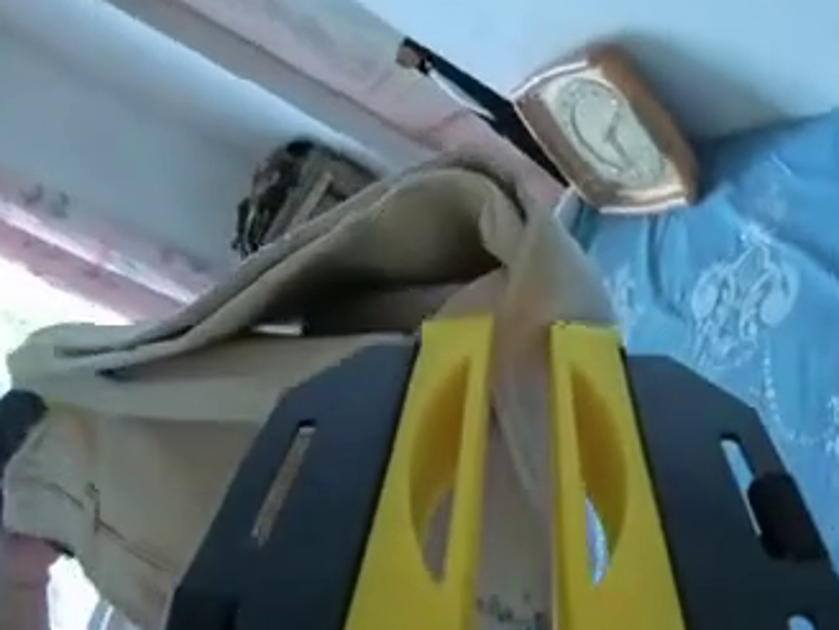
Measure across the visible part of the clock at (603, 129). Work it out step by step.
Real size ≈ 36.5 cm
Edge pixels: (554, 64), (662, 207)
Size in the image = √((662 - 554)² + (207 - 64)²) = 179 px
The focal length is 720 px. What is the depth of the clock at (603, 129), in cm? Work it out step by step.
Distance from the camera = focal length × real size / size in the image = 720 × 36.5 / 179 = 146.8 cm
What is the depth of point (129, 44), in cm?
263.7
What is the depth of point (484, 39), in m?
1.470
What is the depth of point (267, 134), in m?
3.063
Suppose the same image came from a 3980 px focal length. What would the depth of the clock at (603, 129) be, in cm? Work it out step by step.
Distance from the camera = focal length × real size / size in the image = 3980 × 36.5 / 179 = 811.6 cm
